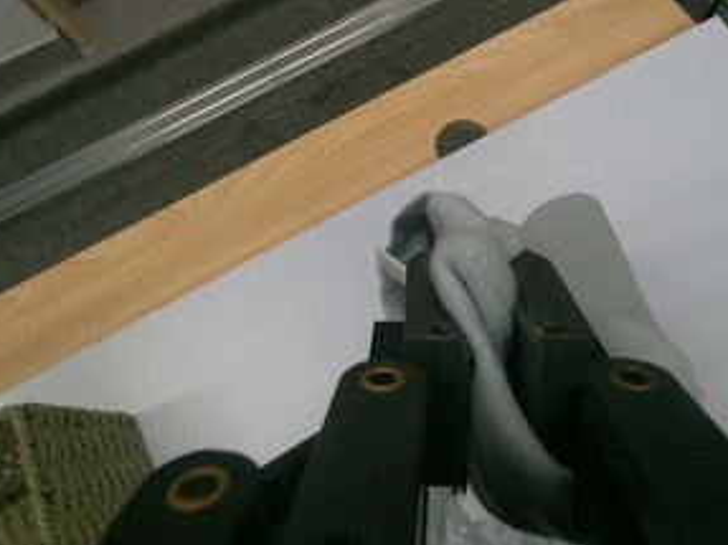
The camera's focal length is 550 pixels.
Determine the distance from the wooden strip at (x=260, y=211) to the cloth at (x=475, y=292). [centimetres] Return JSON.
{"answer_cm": 42.6}
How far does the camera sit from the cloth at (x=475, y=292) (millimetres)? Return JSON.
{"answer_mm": 90}
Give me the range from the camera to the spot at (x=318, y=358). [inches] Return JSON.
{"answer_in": 16.9}
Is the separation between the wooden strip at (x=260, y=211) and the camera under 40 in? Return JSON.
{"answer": true}
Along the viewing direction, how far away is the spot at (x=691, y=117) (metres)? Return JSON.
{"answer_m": 0.420}
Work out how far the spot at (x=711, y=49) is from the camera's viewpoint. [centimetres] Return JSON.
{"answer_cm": 43.3}
